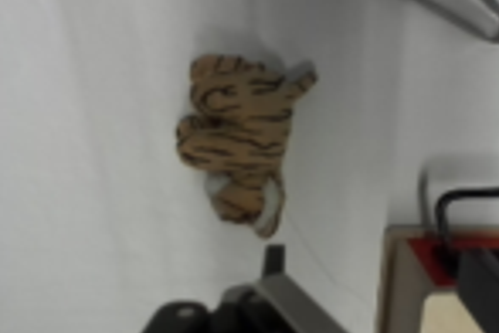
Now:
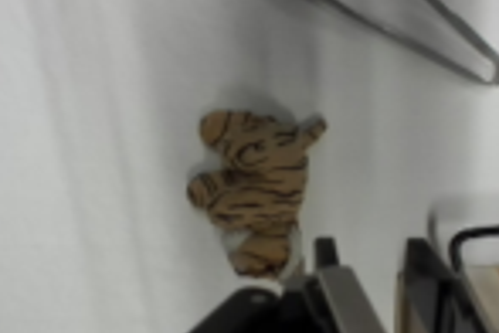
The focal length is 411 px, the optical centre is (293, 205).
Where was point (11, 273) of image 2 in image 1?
[8, 208]
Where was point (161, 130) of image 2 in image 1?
[151, 73]
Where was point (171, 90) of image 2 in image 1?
[161, 31]
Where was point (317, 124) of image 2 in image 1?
[307, 75]
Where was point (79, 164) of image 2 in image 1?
[70, 104]
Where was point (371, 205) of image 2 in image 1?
[362, 161]
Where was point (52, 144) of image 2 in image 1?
[43, 82]
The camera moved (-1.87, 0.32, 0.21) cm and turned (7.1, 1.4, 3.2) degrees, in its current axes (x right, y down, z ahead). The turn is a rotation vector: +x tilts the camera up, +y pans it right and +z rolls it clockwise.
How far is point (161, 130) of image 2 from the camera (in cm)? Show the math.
In image 1: (151, 73)
Lens distortion: small
With the camera's turn undone = (151, 73) rotated by (-7.1, -1.4, -3.2) degrees = (139, 134)
Shift in x = 139 - 161 = -22 px
Pixels from centre = 139 - 293 = -154 px
Depth = (focal length * move right - pixels from centre * move ahead) / shift = (411 * (-1.87) - (-154) * 0.21) / (-22) = (-768.57 - (-32.34)) / (-22) = -736.23 / (-22) = 33.5 cm
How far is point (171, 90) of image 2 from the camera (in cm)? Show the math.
In image 1: (161, 31)
Lens distortion: small
With the camera's turn undone = (161, 31) rotated by (-7.1, -1.4, -3.2) degrees = (148, 95)
Shift in x = 148 - 171 = -23 px
Pixels from centre = 148 - 293 = -145 px
Depth = (focal length * move right - pixels from centre * move ahead) / shift = (411 * (-1.87) - (-145) * 0.21) / (-23) = (-768.57 - (-30.45)) / (-23) = -738.12 / (-23) = 32.1 cm
